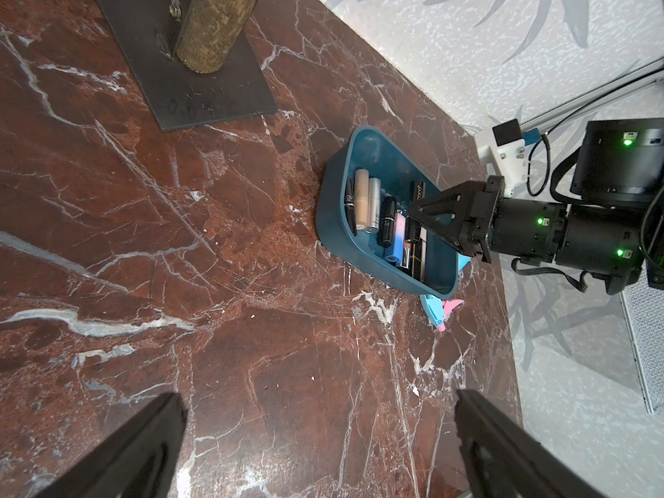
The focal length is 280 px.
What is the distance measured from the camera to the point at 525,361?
726 mm

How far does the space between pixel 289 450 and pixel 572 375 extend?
0.708 m

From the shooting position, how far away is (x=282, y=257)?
0.313m

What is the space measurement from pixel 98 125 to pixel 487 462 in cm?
31.4

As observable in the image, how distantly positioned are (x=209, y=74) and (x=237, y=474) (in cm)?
36.6

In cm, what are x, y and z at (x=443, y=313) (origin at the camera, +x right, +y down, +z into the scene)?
(18.4, 10.1, 47.8)

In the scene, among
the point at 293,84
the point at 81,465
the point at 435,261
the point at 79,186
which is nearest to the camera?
the point at 81,465

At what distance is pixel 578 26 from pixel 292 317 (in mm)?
741

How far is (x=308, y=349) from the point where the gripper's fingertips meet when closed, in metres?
0.227

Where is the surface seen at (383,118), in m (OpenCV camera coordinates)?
(0.091, -0.220, 0.504)

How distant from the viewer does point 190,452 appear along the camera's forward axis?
221 mm

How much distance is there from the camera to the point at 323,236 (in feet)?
1.097

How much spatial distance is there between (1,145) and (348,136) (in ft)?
1.206

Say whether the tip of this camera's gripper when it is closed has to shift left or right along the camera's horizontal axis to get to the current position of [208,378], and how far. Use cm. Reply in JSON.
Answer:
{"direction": "left", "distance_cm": 10.4}

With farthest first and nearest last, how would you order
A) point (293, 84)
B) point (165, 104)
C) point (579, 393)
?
1. point (579, 393)
2. point (293, 84)
3. point (165, 104)

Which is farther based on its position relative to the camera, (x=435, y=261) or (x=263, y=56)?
(x=435, y=261)

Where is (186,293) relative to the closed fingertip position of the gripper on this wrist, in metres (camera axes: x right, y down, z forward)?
(-0.125, -0.013, 0.146)

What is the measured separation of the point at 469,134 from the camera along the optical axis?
0.762 metres

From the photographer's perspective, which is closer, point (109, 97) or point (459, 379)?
point (109, 97)

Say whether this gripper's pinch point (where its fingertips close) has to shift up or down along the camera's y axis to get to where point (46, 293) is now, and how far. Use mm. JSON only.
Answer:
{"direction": "up", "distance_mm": 21}

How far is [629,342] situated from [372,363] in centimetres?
61.2

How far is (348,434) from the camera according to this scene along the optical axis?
32.8 centimetres

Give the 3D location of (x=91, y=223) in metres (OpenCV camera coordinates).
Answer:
(-0.187, -0.019, 0.206)

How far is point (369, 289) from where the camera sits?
1.308ft

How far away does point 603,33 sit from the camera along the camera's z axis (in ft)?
1.879

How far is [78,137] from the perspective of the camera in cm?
20.9

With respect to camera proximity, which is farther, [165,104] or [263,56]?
[263,56]
